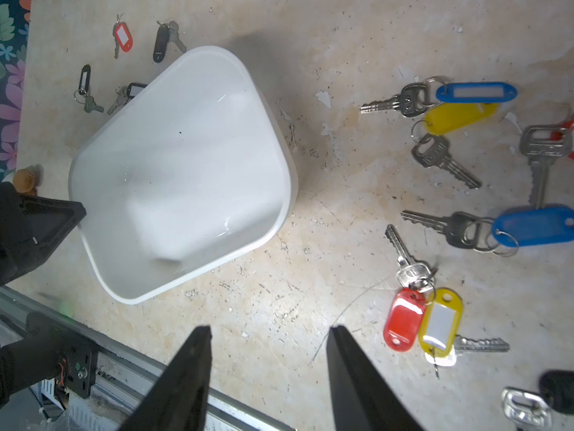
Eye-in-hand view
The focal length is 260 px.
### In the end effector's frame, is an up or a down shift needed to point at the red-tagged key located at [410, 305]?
Down.

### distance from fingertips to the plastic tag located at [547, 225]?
Approx. 20.9 cm.

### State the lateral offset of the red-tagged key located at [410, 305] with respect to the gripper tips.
Right 11.9 cm.

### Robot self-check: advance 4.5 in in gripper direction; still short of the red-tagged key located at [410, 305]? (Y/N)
N.

